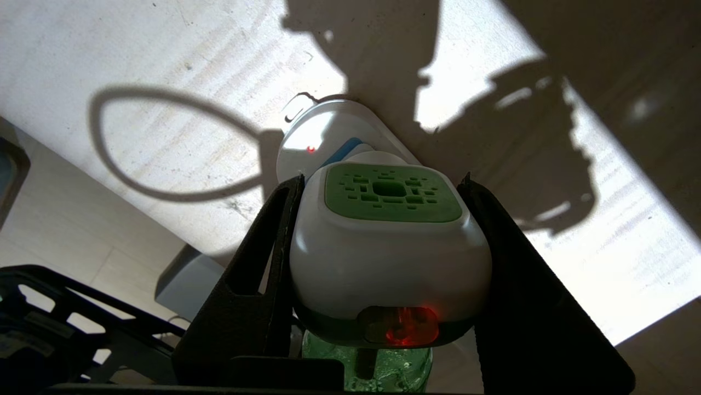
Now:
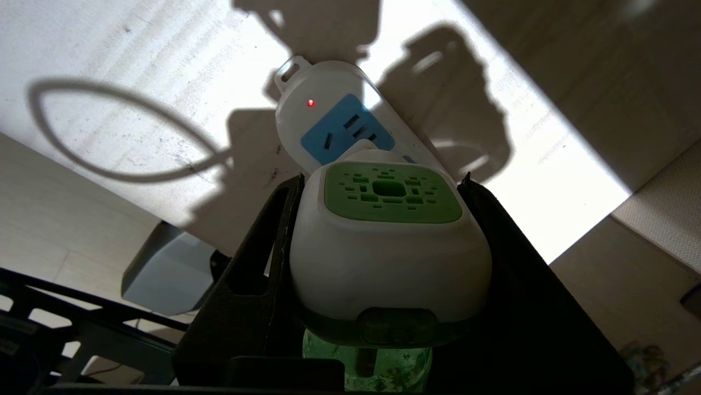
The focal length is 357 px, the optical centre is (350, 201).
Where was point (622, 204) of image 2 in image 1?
out of view
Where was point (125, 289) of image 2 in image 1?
[159, 291]
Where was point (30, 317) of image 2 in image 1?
[69, 320]
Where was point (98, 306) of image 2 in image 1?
[132, 316]
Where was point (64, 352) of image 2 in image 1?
[95, 358]
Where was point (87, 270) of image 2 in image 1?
[127, 268]
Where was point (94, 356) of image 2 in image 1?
[122, 366]
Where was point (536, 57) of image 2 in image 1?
[626, 119]
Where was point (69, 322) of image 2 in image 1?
[103, 330]
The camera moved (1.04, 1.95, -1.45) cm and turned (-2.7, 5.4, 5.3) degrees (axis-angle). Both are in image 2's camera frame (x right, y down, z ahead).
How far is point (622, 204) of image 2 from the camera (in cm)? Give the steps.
Match in image 1: out of view, so can't triangulate
Depth by eye ≈ 24.0 cm
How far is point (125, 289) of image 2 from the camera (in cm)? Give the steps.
Match in image 1: (159, 291)
Lens distortion: small
Corrected for the turn = (159, 291) rotated by (2.7, -5.4, -5.3) degrees = (125, 297)
Parallax in y = 297 - 289 = 8 px, too small to triangulate
Depth by eye ≈ 85.1 cm
